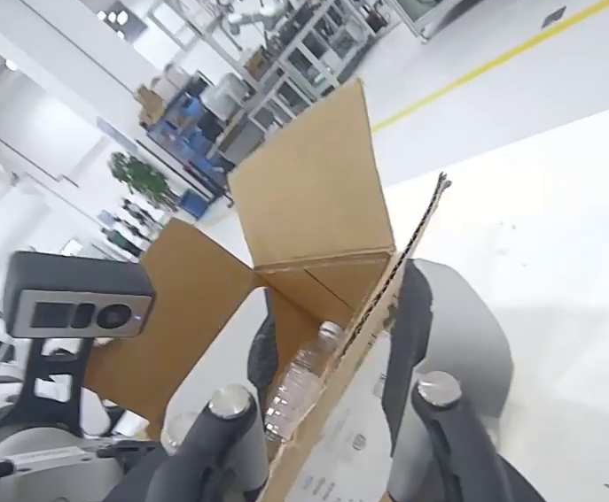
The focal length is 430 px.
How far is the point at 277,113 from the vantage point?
18.545ft

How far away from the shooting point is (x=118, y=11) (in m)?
6.552

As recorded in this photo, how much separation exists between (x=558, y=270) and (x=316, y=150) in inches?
9.56

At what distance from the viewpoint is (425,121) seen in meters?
2.642

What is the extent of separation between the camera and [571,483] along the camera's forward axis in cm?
25.0

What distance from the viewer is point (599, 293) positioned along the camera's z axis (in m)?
0.323

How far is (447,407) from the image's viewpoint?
0.243 feet

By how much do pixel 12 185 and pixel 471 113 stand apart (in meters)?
7.237

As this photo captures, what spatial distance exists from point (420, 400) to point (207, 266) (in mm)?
435

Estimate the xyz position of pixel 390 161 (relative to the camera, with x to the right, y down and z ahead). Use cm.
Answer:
(51.5, -53.8, 269.8)

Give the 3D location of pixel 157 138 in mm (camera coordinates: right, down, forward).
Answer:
(-2006, -1469, 6110)

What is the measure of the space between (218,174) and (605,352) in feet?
20.414

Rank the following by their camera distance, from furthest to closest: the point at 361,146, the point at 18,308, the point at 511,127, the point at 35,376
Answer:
1. the point at 511,127
2. the point at 361,146
3. the point at 35,376
4. the point at 18,308

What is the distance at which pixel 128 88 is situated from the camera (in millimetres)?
5885

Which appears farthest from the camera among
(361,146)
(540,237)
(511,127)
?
(511,127)

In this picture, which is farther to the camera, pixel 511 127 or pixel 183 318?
pixel 511 127

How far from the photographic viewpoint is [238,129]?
5.842 metres

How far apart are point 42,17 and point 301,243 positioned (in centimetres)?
627.2

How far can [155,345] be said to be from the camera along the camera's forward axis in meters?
0.451

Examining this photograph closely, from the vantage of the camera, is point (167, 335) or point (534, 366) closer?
point (534, 366)

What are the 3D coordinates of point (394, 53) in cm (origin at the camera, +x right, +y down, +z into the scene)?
(86.4, -191.3, 433.7)

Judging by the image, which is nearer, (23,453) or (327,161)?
(23,453)
